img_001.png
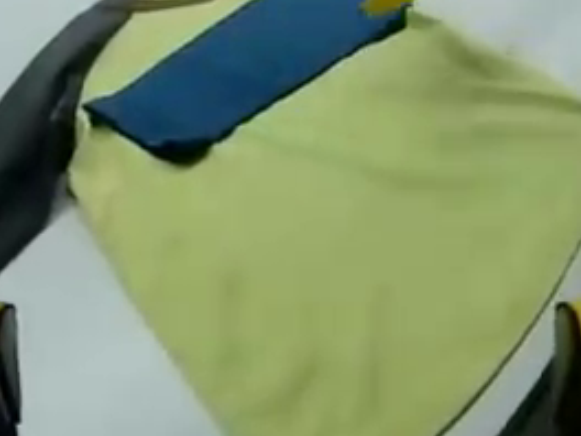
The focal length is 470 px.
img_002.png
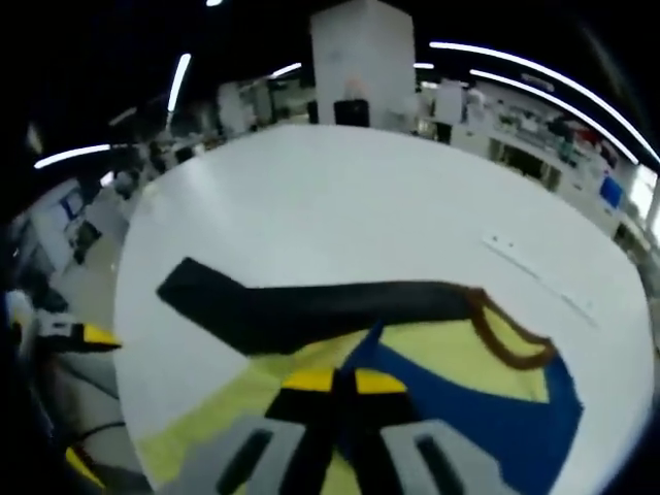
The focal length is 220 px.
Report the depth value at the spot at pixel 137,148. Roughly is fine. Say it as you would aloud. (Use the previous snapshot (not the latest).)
two hundred seventy-one millimetres
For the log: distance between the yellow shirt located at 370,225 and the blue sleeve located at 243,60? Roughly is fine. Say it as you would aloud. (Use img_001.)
one hundred seventy-one millimetres
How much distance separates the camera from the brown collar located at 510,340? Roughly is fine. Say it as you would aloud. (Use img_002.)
one hundred seventy-two millimetres
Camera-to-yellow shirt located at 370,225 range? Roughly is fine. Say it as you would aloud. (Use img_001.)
two hundred fifty millimetres
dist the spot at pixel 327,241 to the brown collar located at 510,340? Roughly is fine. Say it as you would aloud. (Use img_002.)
two hundred seventy-seven millimetres
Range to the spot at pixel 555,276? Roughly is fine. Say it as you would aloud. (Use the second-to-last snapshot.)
two hundred thirty-three millimetres
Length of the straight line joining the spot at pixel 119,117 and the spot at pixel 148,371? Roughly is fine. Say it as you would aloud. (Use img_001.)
one hundred sixty-seven millimetres
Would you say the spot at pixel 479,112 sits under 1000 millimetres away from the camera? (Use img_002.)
nope
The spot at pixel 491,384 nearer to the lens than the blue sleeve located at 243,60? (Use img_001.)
yep
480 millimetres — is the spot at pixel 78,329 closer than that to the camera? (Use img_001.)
yep
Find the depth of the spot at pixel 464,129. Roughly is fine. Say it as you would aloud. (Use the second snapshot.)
one thousand five hundred thirteen millimetres
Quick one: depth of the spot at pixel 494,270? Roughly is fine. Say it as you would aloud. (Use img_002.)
two hundred fifty-three millimetres
